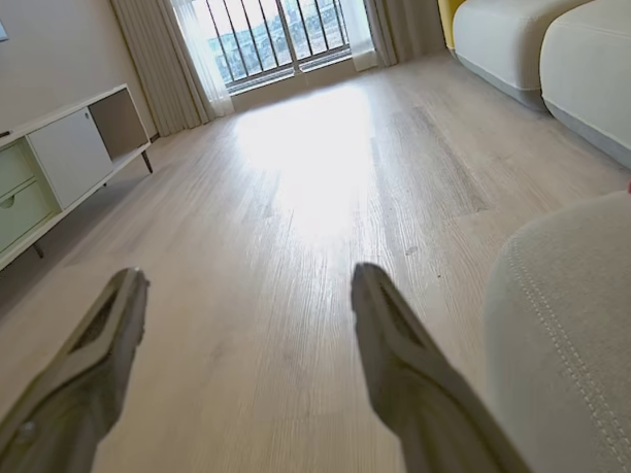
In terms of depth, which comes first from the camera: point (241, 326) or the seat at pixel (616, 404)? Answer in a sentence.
Depth-wise, of point (241, 326) and the seat at pixel (616, 404), the nearer is the seat at pixel (616, 404).
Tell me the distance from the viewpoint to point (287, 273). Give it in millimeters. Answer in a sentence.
From the viewpoint of this photo, point (287, 273) is 1270 mm away.
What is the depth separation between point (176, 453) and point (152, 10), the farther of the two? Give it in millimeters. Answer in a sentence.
Taking point (176, 453) as the reference, point (152, 10) is farther away by 2344 mm.
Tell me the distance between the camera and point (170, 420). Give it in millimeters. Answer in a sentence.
The depth at point (170, 420) is 912 mm.
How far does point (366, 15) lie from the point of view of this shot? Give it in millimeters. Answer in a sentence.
Judging by eye, point (366, 15) is 3312 mm from the camera.
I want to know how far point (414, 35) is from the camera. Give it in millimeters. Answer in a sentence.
The distance from the camera to point (414, 35) comes out to 3286 mm.
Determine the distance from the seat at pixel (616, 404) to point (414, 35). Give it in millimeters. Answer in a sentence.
Between the seat at pixel (616, 404) and point (414, 35), the distance is 3305 mm.
